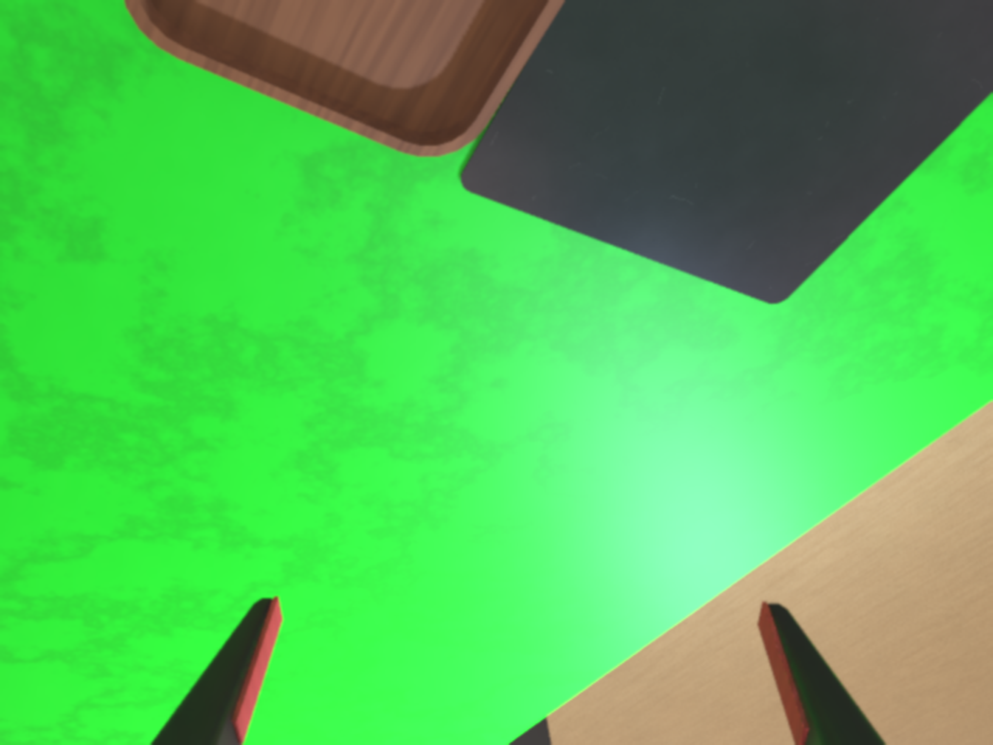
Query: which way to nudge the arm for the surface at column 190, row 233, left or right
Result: left
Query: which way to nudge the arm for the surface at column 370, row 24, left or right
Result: left
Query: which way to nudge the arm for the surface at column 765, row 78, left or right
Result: right
